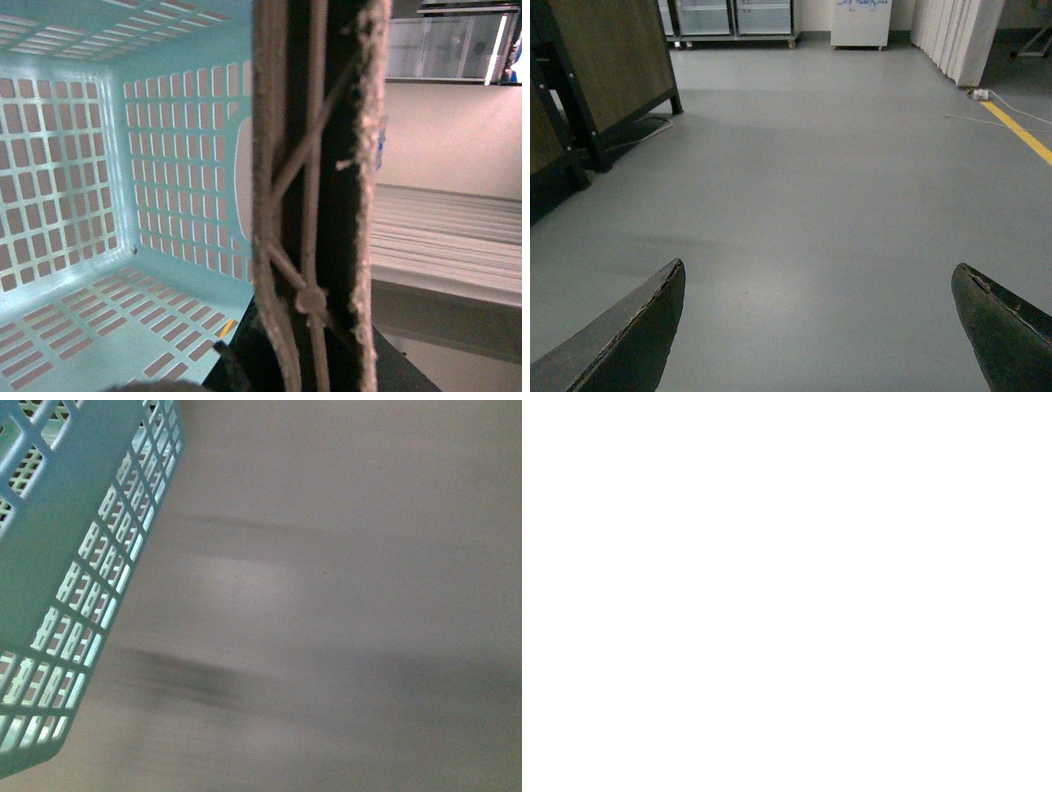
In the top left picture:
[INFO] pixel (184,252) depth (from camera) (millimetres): 336
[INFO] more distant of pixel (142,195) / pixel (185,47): pixel (142,195)
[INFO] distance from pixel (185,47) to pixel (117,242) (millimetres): 215
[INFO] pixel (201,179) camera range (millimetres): 301
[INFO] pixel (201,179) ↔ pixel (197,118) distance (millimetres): 54
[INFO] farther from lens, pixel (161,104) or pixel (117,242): pixel (117,242)
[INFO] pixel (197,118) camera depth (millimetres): 285
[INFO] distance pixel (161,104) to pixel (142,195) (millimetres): 101
